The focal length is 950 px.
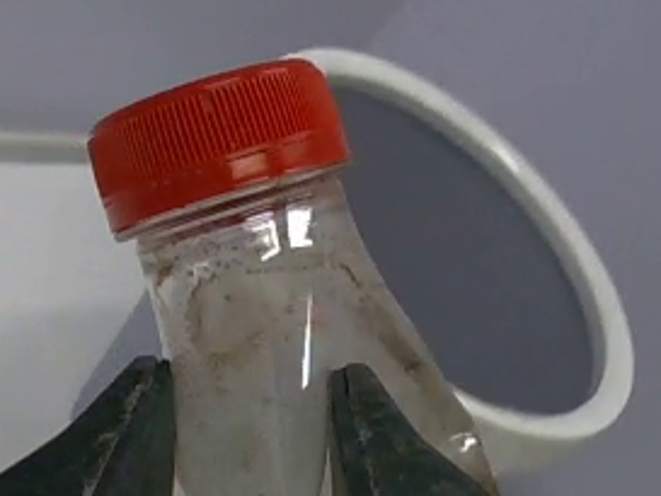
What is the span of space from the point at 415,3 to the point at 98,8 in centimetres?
30.4

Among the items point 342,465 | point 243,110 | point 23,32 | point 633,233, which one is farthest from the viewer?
point 633,233

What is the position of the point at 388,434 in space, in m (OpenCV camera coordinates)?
(0.007, 0.022, 0.112)

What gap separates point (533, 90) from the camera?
30.96 inches

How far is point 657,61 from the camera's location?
714mm

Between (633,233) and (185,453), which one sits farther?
(633,233)

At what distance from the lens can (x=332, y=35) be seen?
0.872 m

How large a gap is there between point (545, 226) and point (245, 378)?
46.2cm

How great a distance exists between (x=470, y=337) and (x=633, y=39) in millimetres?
280

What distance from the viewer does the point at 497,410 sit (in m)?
0.423

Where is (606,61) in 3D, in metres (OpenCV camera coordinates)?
(0.212, -0.143, 0.743)

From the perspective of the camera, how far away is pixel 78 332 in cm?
67.1

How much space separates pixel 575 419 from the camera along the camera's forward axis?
0.460m

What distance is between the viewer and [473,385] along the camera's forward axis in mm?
595

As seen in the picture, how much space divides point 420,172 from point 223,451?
464 mm

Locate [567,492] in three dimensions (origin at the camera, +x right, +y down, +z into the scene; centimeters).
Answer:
(19.2, 19.8, 76.8)

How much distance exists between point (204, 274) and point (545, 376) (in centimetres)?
42.9

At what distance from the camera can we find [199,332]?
0.503ft

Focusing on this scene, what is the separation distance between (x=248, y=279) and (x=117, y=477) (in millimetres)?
60

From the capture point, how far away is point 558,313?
1.888ft

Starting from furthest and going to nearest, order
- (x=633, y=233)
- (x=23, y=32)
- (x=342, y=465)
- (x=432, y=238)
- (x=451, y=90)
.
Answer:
(x=451, y=90) > (x=633, y=233) > (x=23, y=32) > (x=432, y=238) > (x=342, y=465)

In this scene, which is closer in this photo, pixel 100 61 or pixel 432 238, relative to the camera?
pixel 432 238

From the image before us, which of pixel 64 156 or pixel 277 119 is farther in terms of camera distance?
pixel 64 156
